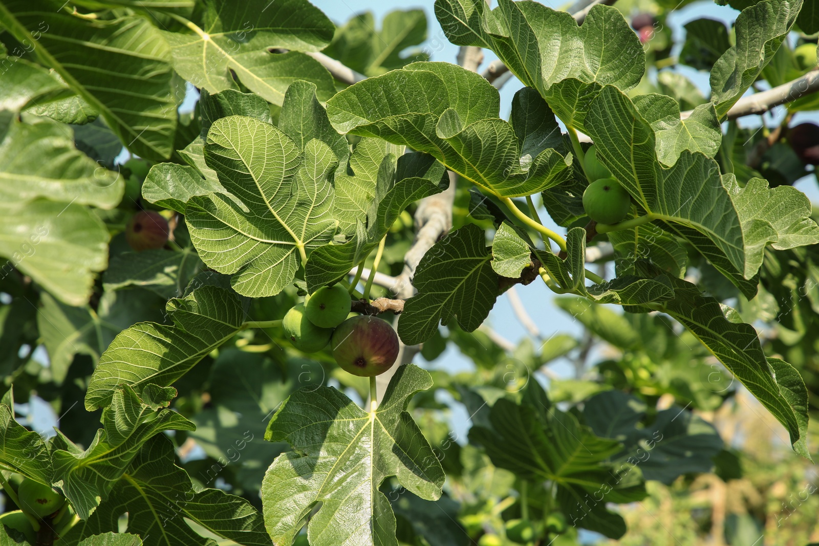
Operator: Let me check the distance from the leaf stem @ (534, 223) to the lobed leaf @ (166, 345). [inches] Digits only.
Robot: 10.5
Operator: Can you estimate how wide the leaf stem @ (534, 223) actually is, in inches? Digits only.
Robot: 0.2
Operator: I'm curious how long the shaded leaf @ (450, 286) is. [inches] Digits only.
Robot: 3.8
